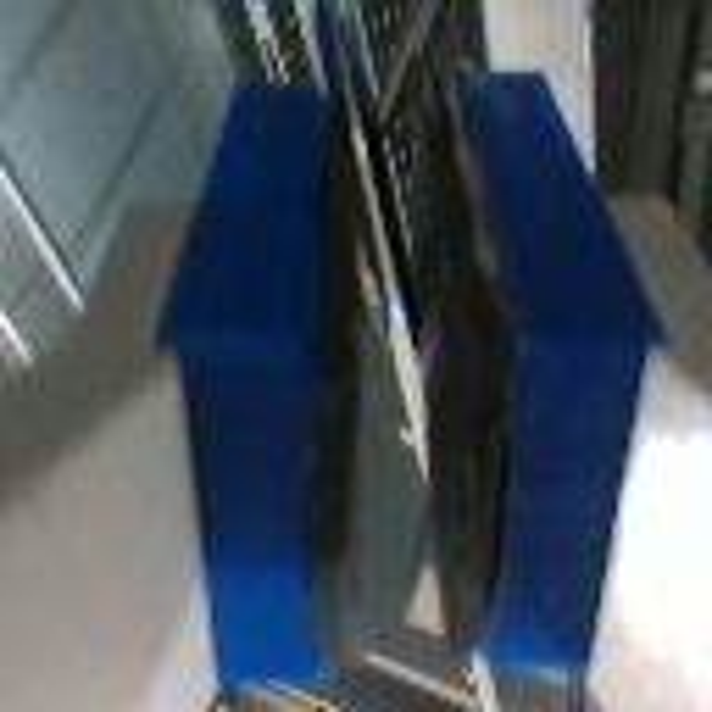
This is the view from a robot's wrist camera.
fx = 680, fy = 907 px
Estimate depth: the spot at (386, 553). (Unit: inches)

approx. 6.9 in

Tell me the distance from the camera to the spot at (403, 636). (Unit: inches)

approx. 6.5 in

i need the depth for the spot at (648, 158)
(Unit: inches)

approx. 7.9 in

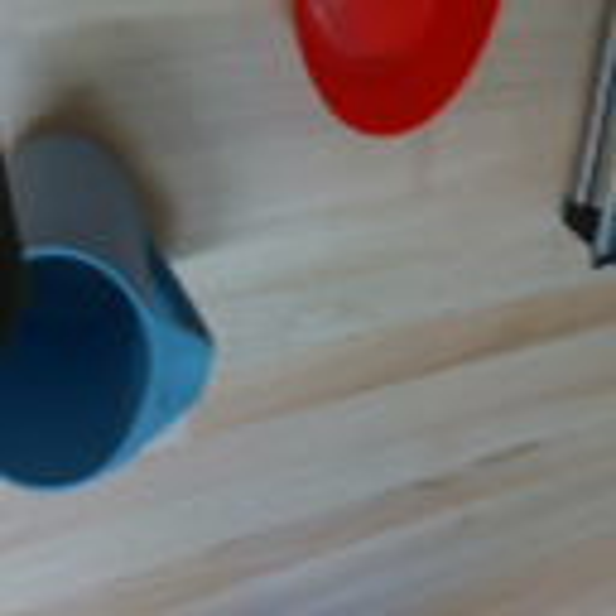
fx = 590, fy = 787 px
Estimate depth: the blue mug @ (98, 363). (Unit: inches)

approx. 12.8 in

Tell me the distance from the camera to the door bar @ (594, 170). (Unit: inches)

approx. 16.4 in

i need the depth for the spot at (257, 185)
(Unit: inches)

approx. 14.8 in

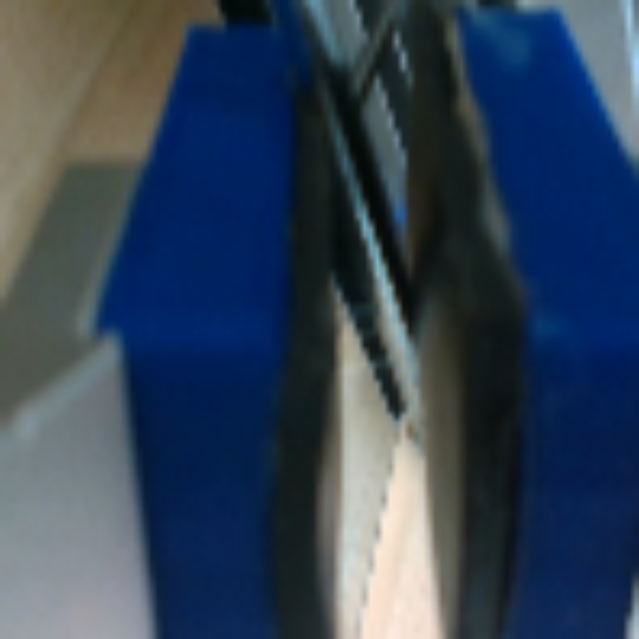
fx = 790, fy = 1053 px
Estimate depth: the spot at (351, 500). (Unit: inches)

approx. 9.5 in

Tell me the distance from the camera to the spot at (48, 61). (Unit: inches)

approx. 6.6 in

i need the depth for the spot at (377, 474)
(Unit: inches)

approx. 9.8 in

